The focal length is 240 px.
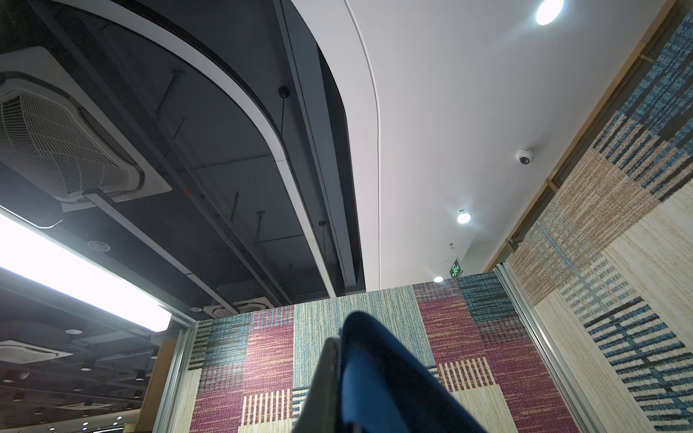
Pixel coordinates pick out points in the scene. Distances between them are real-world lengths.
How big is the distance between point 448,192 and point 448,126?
67.1cm

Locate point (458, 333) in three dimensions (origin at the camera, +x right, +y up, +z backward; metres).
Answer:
(0.332, -0.322, -0.700)

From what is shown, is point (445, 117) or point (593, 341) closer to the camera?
point (593, 341)

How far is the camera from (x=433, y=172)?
2003 mm

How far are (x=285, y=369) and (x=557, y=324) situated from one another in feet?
2.380

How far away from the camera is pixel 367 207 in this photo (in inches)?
88.08

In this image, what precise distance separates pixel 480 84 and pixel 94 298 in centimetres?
193.1

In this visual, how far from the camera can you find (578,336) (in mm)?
557

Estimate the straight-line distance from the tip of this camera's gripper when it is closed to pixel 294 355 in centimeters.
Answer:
72.1

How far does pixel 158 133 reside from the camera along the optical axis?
6.619 ft

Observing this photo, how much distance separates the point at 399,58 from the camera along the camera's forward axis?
1351 millimetres

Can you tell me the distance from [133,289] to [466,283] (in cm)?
92.4

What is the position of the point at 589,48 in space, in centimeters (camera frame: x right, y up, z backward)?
(145.5, 91.1, -143.6)

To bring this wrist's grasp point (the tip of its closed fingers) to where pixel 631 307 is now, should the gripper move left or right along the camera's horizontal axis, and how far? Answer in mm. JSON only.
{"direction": "right", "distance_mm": 514}

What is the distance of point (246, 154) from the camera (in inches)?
105.38

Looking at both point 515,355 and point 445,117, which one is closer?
point 515,355

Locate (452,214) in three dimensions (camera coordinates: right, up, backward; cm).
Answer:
(110.1, -0.3, -244.8)

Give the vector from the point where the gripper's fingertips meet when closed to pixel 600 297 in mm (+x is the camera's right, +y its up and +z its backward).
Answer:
(514, -106, -391)

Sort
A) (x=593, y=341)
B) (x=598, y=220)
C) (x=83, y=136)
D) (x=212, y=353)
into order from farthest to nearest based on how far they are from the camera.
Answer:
(x=83, y=136)
(x=212, y=353)
(x=593, y=341)
(x=598, y=220)

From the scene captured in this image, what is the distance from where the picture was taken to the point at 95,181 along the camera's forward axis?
174.8 cm

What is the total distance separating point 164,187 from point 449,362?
215.0 cm

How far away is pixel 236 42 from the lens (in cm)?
198.0

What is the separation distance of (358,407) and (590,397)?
815mm

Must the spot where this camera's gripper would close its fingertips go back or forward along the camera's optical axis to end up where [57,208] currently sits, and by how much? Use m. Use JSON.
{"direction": "forward", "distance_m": 0.270}

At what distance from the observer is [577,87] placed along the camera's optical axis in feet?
5.279

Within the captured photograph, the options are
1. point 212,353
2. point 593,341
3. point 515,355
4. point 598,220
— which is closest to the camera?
point 598,220

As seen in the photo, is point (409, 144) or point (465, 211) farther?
point (465, 211)
